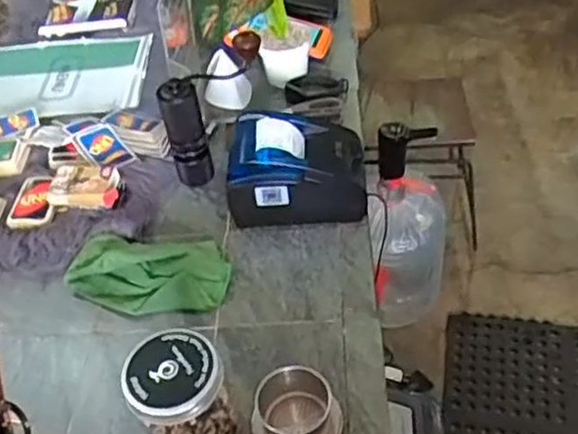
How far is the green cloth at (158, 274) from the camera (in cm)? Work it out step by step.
Opposite edges: (66, 271), (229, 282)
Real size ≈ 20.1 cm
Size in pixels = √((229 − 66)² + (282 − 271)²) = 163 px
Focal length ≈ 670 px
Depth = focal length × real size / size in pixels = 670 × 20.1 / 163 = 82.6 cm
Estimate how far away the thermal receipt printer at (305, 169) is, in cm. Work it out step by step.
Opposite edges: (225, 174), (365, 174)
Real size ≈ 18.2 cm
Size in pixels = 365 − 225 = 140 px
Depth = focal length × real size / size in pixels = 670 × 18.2 / 140 = 87.1 cm
